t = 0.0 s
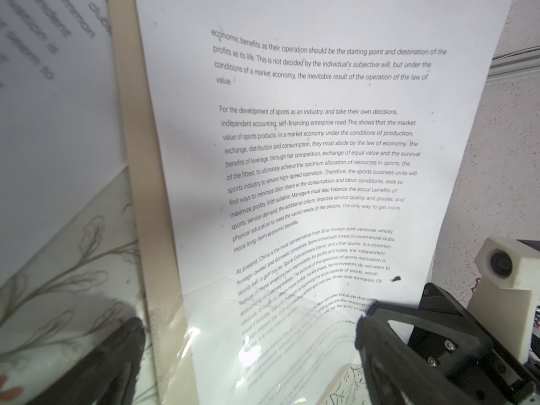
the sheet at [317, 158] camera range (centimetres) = 16.5
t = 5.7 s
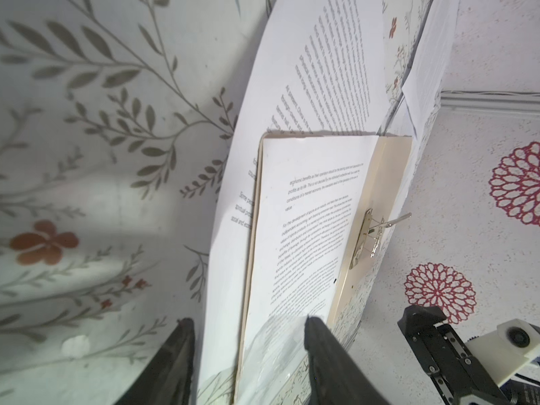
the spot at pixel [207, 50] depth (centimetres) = 8.6
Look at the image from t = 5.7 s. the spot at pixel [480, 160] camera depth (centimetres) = 70.0
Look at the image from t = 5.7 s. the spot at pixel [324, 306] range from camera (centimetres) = 33.5
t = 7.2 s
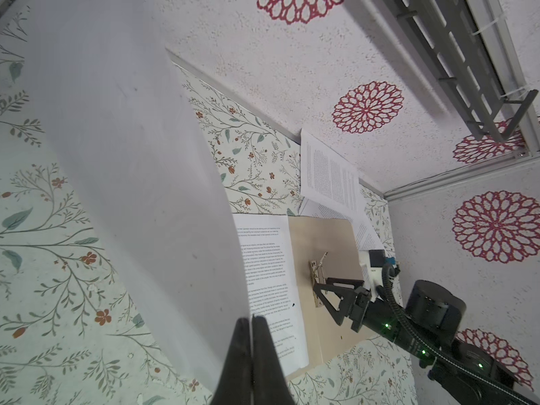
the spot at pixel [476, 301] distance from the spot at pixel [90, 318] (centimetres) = 97.4
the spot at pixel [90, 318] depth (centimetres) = 27.6
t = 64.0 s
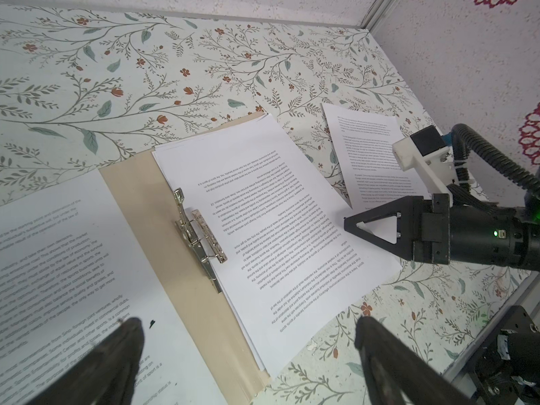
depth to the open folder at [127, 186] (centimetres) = 27.4
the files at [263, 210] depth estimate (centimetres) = 33.4
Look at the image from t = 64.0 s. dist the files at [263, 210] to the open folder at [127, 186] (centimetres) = 18.3
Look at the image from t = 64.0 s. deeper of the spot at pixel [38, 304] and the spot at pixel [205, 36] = spot at pixel [205, 36]
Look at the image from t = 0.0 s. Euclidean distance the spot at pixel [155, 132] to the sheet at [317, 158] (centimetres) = 11.0
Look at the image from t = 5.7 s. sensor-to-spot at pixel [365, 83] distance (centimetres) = 21.9
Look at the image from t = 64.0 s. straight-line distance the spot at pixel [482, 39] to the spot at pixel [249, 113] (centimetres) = 59.8
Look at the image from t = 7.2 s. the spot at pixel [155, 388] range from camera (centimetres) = 30.2
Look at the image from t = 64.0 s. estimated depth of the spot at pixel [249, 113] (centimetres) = 40.1
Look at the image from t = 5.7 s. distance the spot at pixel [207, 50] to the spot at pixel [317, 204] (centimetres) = 15.4
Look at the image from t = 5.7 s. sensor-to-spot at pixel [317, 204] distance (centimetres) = 21.2
